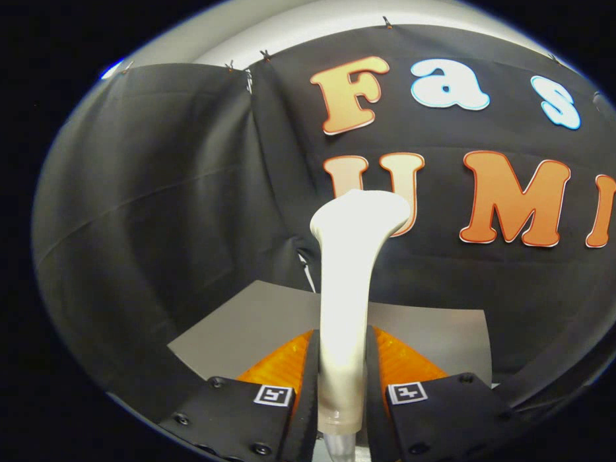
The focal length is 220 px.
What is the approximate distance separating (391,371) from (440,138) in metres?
0.676

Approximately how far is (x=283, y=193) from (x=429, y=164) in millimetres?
607

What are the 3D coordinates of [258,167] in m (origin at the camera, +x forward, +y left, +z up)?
(0.894, 0.222, 0.314)

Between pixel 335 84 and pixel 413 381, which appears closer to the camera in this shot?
pixel 413 381

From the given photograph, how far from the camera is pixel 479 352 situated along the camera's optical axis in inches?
7.47

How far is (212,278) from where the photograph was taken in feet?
2.287

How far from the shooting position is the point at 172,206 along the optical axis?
0.582m

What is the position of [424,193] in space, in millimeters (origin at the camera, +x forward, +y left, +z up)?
(595, -356, 139)

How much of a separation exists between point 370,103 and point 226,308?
801 mm

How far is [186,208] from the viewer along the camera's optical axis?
62.8cm

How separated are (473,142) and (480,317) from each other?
53.9cm

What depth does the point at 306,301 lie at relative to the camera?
448 mm

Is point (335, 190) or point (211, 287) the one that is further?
point (335, 190)

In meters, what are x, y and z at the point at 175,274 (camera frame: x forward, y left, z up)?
(0.571, 0.421, -0.147)

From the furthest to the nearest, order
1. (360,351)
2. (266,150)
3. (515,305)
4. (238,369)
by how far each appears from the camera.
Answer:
(266,150)
(515,305)
(238,369)
(360,351)

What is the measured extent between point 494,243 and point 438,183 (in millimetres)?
292

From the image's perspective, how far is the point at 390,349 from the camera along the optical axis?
3.77 inches

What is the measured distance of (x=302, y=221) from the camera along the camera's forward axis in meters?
0.954

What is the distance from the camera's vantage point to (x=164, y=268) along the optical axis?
0.541m

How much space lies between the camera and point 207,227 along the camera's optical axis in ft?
2.288

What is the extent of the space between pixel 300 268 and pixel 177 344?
0.774m

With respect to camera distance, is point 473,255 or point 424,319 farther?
point 473,255

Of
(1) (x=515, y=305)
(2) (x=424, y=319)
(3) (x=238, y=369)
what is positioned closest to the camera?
(3) (x=238, y=369)
